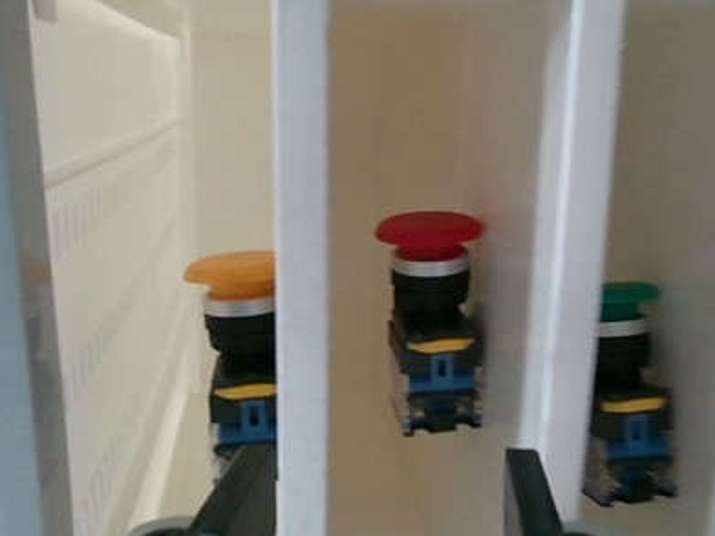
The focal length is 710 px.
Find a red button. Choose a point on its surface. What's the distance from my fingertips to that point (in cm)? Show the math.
Where the fingertips would meet: pixel (385, 508), depth ≈ 16.4 cm
Red button: pixel (426, 236), depth ≈ 25.1 cm
Ahead = object depth − fingertip depth = 25.1 − 16.4 = 8.7 cm
Right of the fingertips ≈ 0.9 cm
Down from the fingertips ≈ -6.3 cm
Distance = √(ahead² + right² + down²) = √(8.7² + 0.9² + (-6.3)²) = 10.8 cm
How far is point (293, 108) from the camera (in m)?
0.153
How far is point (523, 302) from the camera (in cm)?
20.4
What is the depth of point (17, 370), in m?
0.153
